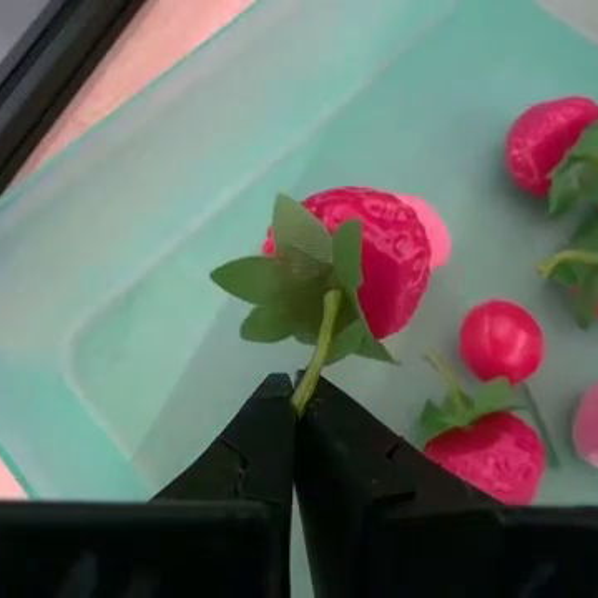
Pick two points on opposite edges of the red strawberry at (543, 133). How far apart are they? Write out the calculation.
Actual size ≈ 1.9 cm
Opposite edges: (520, 117), (567, 151)
Size in the image = √((567 - 520)² + (151 - 117)²) = 58 px
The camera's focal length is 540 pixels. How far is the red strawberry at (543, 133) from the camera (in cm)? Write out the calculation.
Depth = focal length · actual size / size in the image = 540 · 1.9 / 58 = 17.7 cm
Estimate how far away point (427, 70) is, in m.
0.214
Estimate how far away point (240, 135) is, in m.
0.211
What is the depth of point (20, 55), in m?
0.215
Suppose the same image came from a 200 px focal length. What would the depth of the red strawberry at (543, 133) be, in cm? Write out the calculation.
Depth = focal length · actual size / size in the image = 200 · 1.9 / 58 = 6.6 cm
